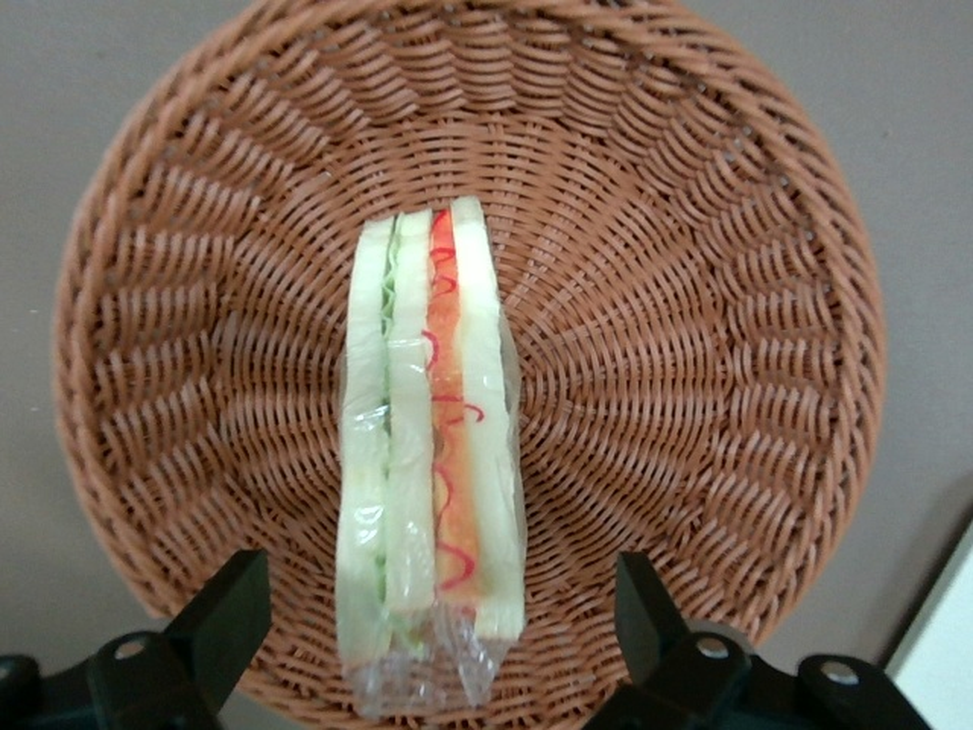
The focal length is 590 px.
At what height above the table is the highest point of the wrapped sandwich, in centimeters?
Its top is 12.7 centimetres up.

